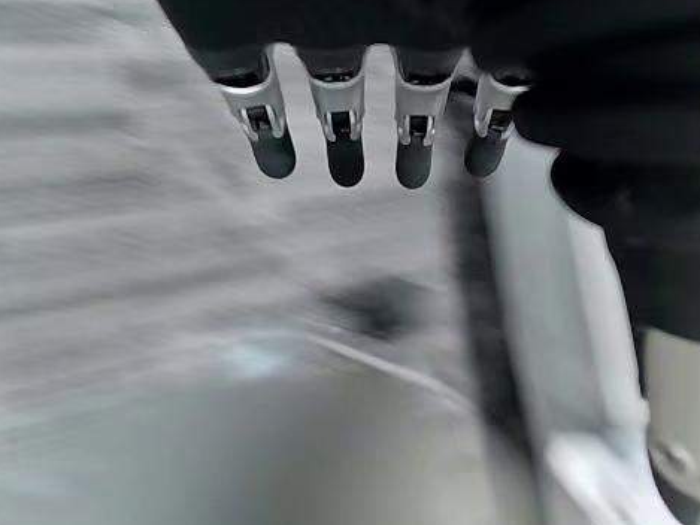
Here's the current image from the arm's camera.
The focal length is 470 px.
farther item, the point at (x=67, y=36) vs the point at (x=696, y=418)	point at (x=67, y=36)
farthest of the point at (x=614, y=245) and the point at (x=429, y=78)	point at (x=429, y=78)
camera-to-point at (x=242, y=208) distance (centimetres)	68.4
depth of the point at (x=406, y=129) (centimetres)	17.2
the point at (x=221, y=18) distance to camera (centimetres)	8.0
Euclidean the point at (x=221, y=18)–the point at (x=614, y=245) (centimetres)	7.1
